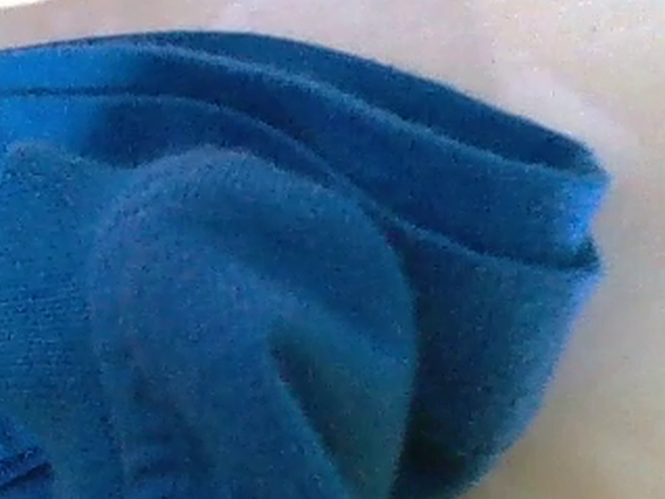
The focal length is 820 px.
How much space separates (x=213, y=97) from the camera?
0.085 meters

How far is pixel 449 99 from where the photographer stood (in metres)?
0.081

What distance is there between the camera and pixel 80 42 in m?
0.098

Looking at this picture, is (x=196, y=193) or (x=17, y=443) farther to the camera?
(x=17, y=443)

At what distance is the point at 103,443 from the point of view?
0.226 ft

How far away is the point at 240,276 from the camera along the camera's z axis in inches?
2.60

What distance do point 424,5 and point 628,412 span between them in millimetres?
43

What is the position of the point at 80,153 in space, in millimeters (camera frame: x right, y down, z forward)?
(-29, -11, 91)

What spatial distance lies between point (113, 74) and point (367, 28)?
0.028 metres

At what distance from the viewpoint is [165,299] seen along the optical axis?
6.6 centimetres

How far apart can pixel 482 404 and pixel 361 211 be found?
2.1 centimetres

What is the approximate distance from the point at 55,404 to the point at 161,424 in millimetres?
14

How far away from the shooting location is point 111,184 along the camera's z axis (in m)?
0.075

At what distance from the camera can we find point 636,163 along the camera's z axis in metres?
0.077

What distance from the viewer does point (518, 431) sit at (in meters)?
0.081

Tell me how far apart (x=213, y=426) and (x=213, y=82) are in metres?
0.038

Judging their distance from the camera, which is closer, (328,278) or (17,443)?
(328,278)

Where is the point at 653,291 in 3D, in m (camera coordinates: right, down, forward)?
(0.028, 0.004, 0.077)

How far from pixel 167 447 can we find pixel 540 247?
3.7 cm

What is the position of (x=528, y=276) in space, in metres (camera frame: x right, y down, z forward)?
(0.017, 0.002, 0.076)
